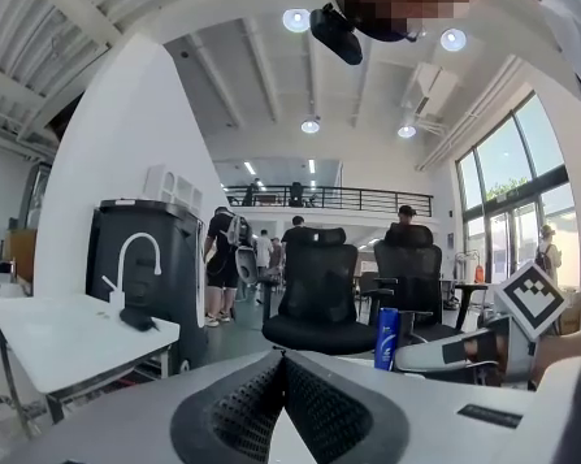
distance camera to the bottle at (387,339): 47 centimetres
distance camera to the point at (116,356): 33 centimetres
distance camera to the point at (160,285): 88 centimetres
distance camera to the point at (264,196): 731 centimetres
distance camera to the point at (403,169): 682 centimetres
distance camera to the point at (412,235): 139 centimetres
